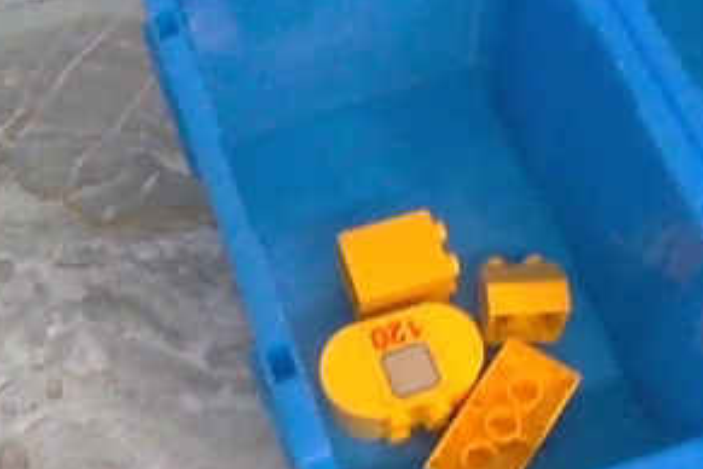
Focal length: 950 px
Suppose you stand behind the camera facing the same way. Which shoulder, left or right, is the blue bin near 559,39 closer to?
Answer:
Right.
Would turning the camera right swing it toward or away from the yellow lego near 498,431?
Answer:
Toward.
